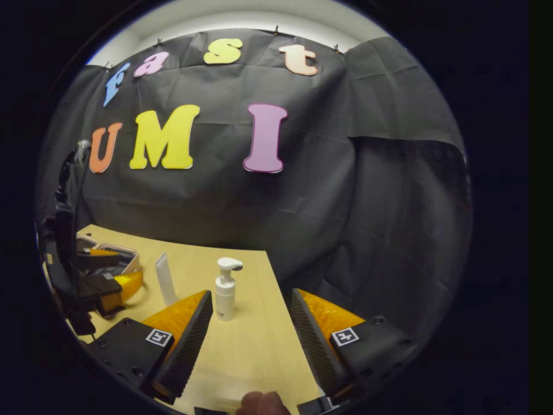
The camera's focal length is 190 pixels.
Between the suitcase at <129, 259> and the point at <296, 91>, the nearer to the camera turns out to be the suitcase at <129, 259>.
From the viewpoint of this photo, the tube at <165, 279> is 32.1 cm away.
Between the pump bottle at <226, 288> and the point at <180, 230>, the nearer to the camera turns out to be the pump bottle at <226, 288>.
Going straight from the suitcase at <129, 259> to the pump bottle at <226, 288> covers 38.2 cm.
